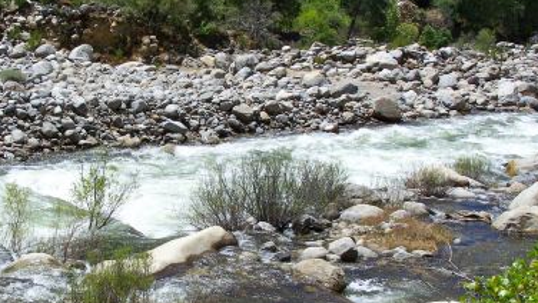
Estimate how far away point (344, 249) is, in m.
9.445
